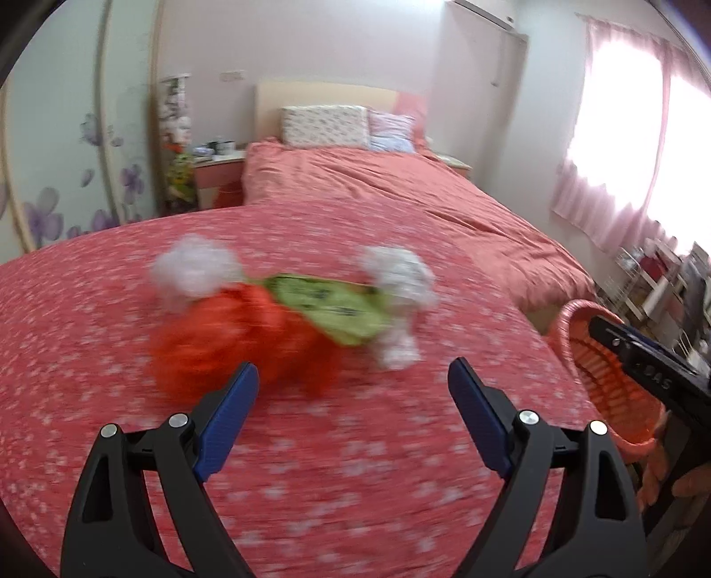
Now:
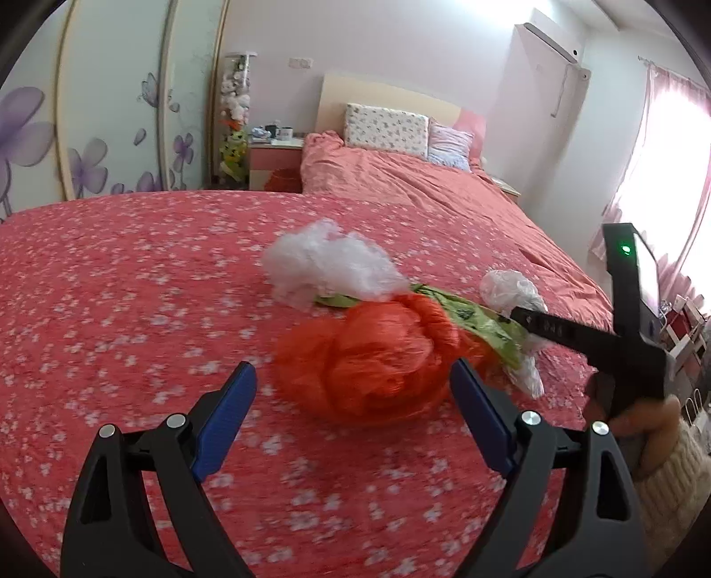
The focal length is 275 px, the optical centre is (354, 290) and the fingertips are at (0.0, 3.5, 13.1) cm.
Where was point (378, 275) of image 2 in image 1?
[214, 274]
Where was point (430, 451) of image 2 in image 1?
[275, 430]
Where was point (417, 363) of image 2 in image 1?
[226, 346]
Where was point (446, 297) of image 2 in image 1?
[306, 281]
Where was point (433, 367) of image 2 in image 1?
[248, 348]
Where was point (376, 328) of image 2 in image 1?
[197, 321]
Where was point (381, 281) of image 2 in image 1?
[213, 279]
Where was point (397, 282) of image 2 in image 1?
[229, 278]
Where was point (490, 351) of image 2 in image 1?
[319, 327]
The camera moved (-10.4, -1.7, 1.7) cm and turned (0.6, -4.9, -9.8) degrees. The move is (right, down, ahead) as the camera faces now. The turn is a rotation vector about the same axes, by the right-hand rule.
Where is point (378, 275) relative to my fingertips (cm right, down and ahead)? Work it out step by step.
In image 1: (214, 274)
Lens distortion: too large to triangulate
Depth ≈ 17.8 cm
Right of the camera = (x − centre x) × depth ÷ focal length = (378 − 354) × 17.8 ÷ 275 = 1.6 cm
Down from the camera = (y − centre y) × depth ÷ focal length = (275 − 290) × 17.8 ÷ 275 = -1.0 cm
Offset = (right, down, depth) − fingertips = (1.6, -1.0, 17.8) − (0.0, 3.5, 13.1) = (1.6, -4.5, 4.7) cm
Would closing now pinch that exact spot? no
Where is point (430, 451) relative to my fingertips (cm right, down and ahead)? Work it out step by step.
In image 1: (275, 430)
Lens distortion: too large to triangulate
Depth ≈ 15.0 cm
Right of the camera ≈ 4.9 cm
Down from the camera ≈ 10.3 cm
Offset = (right, down, depth) − fingertips = (4.9, 10.3, 15.0) − (0.0, 3.5, 13.1) = (4.9, 6.8, 1.9) cm
Would closing now pinch that exact spot? no
